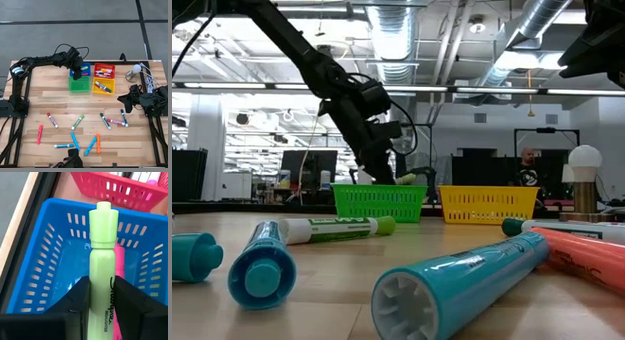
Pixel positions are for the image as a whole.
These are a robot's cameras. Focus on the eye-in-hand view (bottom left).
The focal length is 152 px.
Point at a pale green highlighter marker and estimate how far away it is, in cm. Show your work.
Pixel: (102, 251)
Endpoints: (89, 270), (114, 271)
Size in pixels = sqrt((114 - 89)**2 + (271 - 270)**2) = 25 px
Real size ~ 1.6 cm
Depth = focal length * real size / size in pixels = 152 * 1.6 / 25 = 9.7 cm
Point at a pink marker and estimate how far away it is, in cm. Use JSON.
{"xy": [119, 258], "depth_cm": 14.8}
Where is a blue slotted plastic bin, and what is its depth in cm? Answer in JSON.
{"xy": [50, 260], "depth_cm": 15.2}
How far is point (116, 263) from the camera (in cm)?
14.9
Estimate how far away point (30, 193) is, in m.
0.183
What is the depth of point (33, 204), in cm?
17.9
